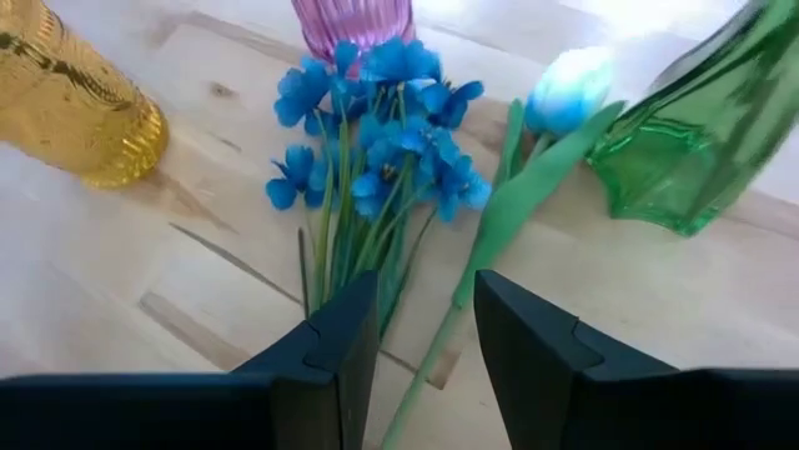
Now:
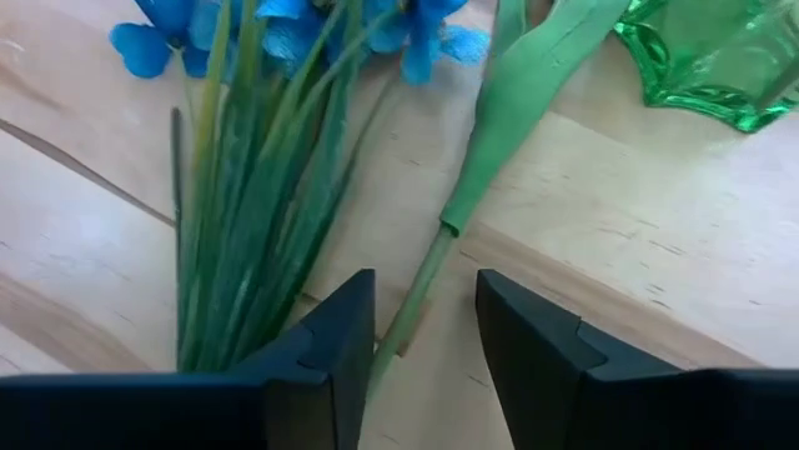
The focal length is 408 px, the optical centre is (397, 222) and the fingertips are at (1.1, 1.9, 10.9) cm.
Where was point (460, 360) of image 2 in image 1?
[479, 393]
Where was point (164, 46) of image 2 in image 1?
[293, 191]
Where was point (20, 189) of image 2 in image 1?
[213, 280]
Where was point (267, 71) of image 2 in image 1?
[360, 219]
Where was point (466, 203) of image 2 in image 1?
[466, 287]
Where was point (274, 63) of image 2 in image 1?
[363, 214]
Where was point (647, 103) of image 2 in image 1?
[612, 216]
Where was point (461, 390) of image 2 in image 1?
[476, 414]
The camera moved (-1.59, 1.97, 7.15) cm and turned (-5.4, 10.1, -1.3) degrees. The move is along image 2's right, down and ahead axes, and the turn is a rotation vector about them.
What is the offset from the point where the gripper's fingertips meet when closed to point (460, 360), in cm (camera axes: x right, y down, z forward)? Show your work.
Match in image 1: (479, 393)
Lens distortion: small
Without the rotation = (479, 393) rotated by (5.4, -10.1, 1.3) degrees = (401, 348)
Disparity in x = 401 - 460 = -59 px
Pixels from centre = 401 - 397 = 4 px
Depth = (focal length × move right - pixels from centre × move ahead) / disparity = (408 × (-1.59) - 4 × 7.15) / (-59) = (-648.72 - 28.6) / (-59) = -677.32 / (-59) = 11.5 cm
Right of the camera = (x - centre x) × depth / focal length = (460 - 397) × 11.5 / 408 = 1.8 cm
Down from the camera = (y - centre y) × depth / focal length = (360 - 222) × 11.5 / 408 = 3.9 cm
Offset = (right, down, depth) - fingertips = (1.8, 3.9, 11.5) - (1.1, 1.9, 10.9) = (0.7, 2.0, 0.6) cm
Would the fingertips close on that exact spot? no
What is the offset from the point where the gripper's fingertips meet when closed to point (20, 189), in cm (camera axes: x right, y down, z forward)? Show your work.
Match in image 1: (213, 280)
Lens distortion: small
Without the rotation = (213, 280) rotated by (5.4, -10.1, 1.3) degrees = (119, 240)
Disparity in x = 119 - 20 = 99 px
Pixels from centre = 119 - 397 = -278 px
Depth = (focal length × move right - pixels from centre × move ahead) / disparity = (408 × (-1.59) - (-278) × 7.15) / 99 = (-648.72 - (-1987.7)) / 99 = 1338.98 / 99 = 13.5 cm
Right of the camera ≈ -12.7 cm
Down from the camera ≈ -1.1 cm
Offset = (right, down, depth) - fingertips = (-12.7, -1.1, 13.5) - (1.1, 1.9, 10.9) = (-13.8, -3.0, 2.6) cm
Would the fingertips close on that exact spot? no
